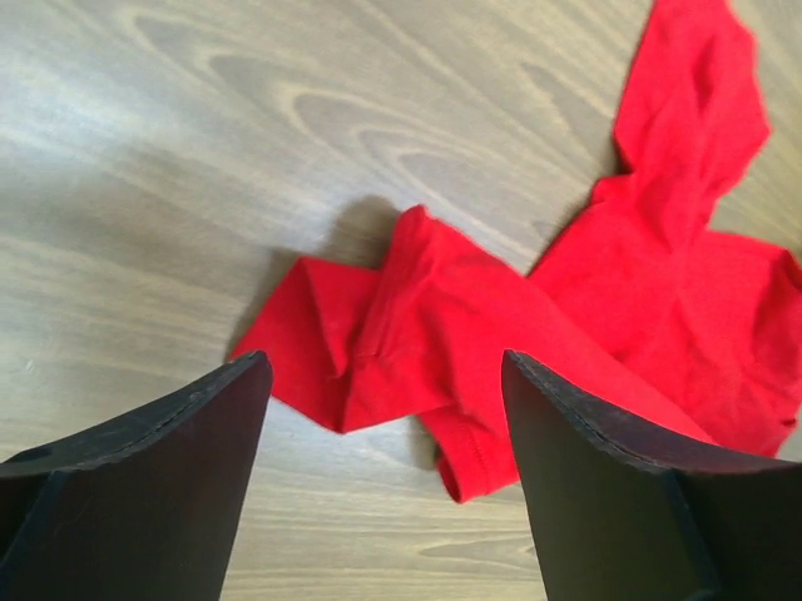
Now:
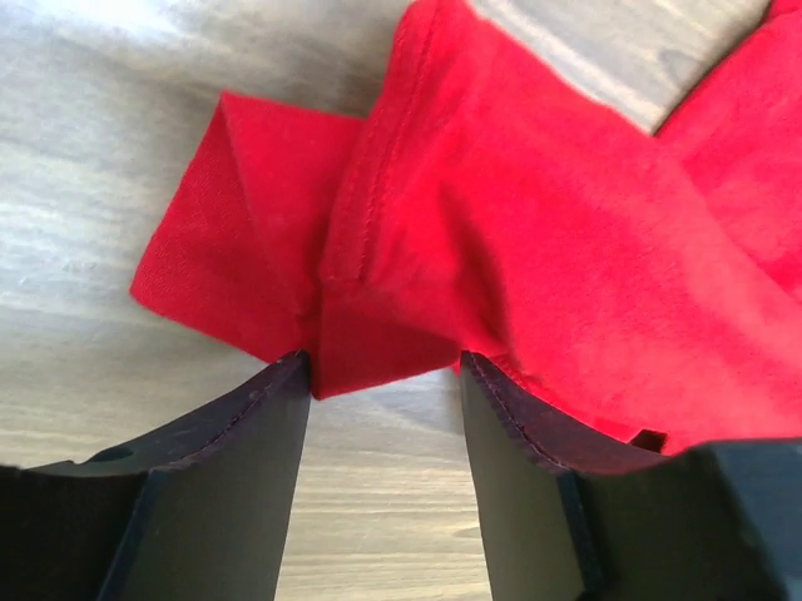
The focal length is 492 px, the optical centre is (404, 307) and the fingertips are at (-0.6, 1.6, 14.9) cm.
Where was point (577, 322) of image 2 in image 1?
[495, 381]
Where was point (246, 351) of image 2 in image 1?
[291, 403]
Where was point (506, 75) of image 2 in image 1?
[452, 252]
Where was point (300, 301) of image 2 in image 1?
[339, 369]
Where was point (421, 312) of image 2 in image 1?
[405, 375]
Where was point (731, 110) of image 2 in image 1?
[575, 255]
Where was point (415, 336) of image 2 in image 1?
[400, 390]
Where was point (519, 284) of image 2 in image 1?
[462, 358]
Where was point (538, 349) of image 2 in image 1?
[472, 397]
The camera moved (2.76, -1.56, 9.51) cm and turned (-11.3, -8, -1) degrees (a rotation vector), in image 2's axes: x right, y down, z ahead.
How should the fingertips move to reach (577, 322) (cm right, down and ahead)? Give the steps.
In image 1: (495, 381)
Lens distortion: small
Corrected for the turn = (495, 381) rotated by (11.3, 8, 1) degrees = (567, 286)
Disparity in y = 286 - 322 = -36 px
Pixels from centre = 286 - 307 = -21 px
Depth = (focal length * move down - pixels from centre * move ahead) / disparity = (492 * (-1.56) - (-21) * 9.51) / (-36) = (-767.52 - (-199.71)) / (-36) = -567.81 / (-36) = 15.8 cm
Right of the camera = (x - centre x) * depth / focal length = (577 - 404) * 15.8 / 492 = 5.6 cm
Down from the camera = (y - centre y) * depth / focal length = (322 - 307) * 15.8 / 492 = 0.5 cm
From the fingertips = (right, down, depth) - fingertips = (5.6, 0.5, 15.8) - (-0.6, 1.6, 14.9) = (6.2, -1.1, 0.9) cm
If I closed now, would that point be between the fingertips? no
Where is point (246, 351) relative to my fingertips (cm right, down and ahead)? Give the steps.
In image 1: (291, 403)
Lens distortion: small
Corrected for the turn = (291, 403) rotated by (11.3, 8, 1) degrees = (362, 302)
Disparity in x = 362 - 246 = 116 px
Pixels from centre = 362 - 404 = -42 px
Depth = (focal length * move right - pixels from centre * move ahead) / disparity = (492 * 2.76 - (-42) * 9.51) / 116 = (1357.92 - (-399.42)) / 116 = 1757.34 / 116 = 15.1 cm
Right of the camera = (x - centre x) * depth / focal length = (246 - 404) * 15.1 / 492 = -4.8 cm
Down from the camera = (y - centre y) * depth / focal length = (351 - 307) * 15.1 / 492 = 1.4 cm
From the fingertips = (right, down, depth) - fingertips = (-4.8, 1.4, 15.1) - (-0.6, 1.6, 14.9) = (-4.2, -0.2, 0.2) cm
If I closed now, would that point be between the fingertips? maybe
